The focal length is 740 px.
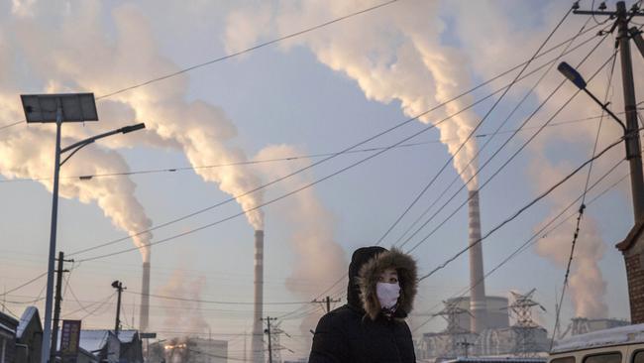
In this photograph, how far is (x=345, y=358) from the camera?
3.11 m

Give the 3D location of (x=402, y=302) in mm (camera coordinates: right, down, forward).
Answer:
(364, 547, 3359)

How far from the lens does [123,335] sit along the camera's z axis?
236 feet

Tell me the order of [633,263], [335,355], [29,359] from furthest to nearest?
[29,359] > [633,263] > [335,355]

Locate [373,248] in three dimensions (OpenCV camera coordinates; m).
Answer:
(0.23, 0.30, 3.36)

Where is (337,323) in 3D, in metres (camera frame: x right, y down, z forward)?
(0.06, 0.60, 3.14)

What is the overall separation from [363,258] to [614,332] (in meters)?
4.42

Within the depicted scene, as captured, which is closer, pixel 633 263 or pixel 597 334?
pixel 597 334

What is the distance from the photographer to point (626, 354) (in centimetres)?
635

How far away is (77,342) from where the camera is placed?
43.9 m

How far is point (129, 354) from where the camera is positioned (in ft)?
230

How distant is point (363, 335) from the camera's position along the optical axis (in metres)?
3.15

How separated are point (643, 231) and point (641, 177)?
1.16 m

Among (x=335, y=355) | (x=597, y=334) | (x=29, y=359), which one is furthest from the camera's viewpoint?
(x=29, y=359)

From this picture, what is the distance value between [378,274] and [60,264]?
4051 centimetres

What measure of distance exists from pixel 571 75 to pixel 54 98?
14.6 meters

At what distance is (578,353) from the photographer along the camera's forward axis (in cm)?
732

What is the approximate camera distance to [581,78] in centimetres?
1565

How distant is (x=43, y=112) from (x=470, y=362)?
1460cm

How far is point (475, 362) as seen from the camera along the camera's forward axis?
69.5ft

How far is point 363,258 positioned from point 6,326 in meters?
32.6

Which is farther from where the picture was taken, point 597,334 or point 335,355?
point 597,334
